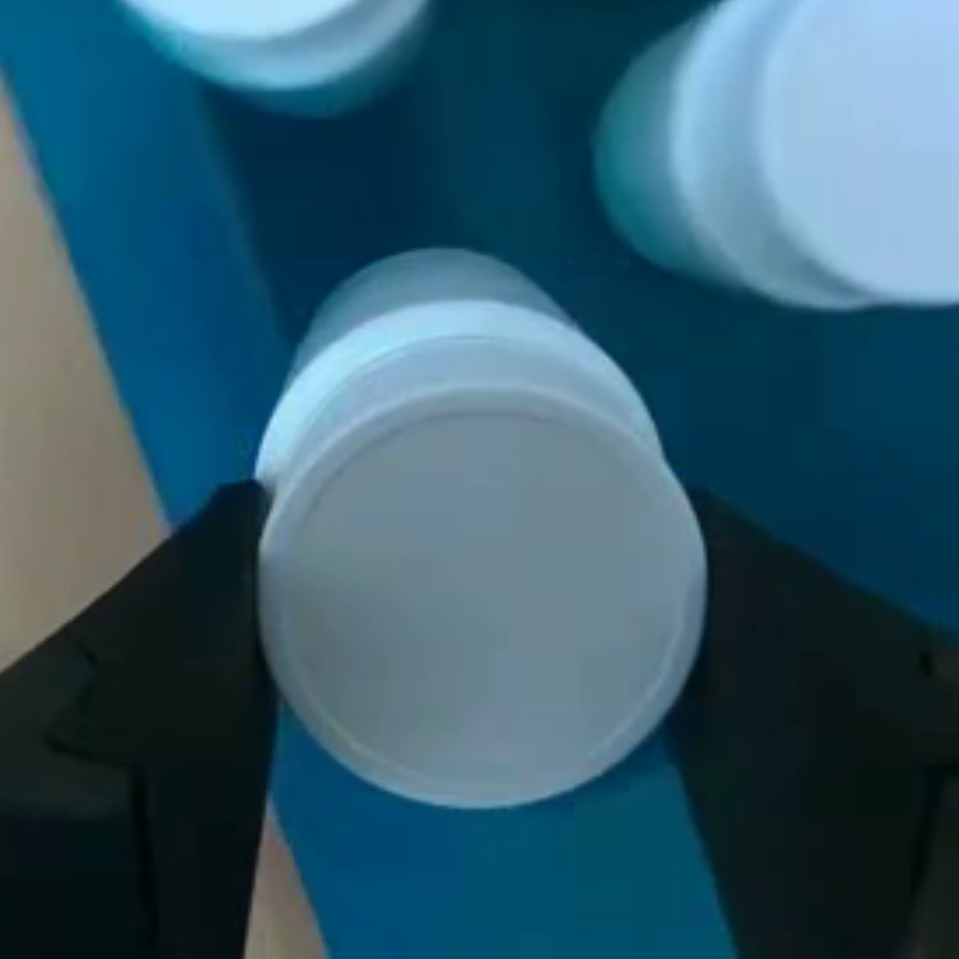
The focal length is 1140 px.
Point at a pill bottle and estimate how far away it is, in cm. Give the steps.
Pixel: (481, 579)
Edges: (265, 534), (699, 523)
Apparent size = √((699 - 265)² + (534 - 523)²) = 434 px
Actual size ≈ 3.5 cm
Depth = focal length × actual size / apparent size = 1140 × 3.5 / 434 = 9.2 cm
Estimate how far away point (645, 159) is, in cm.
14.4
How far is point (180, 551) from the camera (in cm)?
8.9
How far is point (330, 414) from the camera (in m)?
0.096
